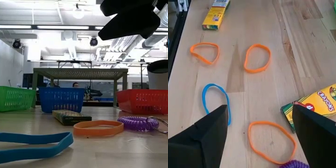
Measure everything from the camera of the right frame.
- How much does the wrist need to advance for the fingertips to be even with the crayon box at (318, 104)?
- 9.3 cm.
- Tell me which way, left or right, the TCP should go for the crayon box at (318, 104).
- Right.
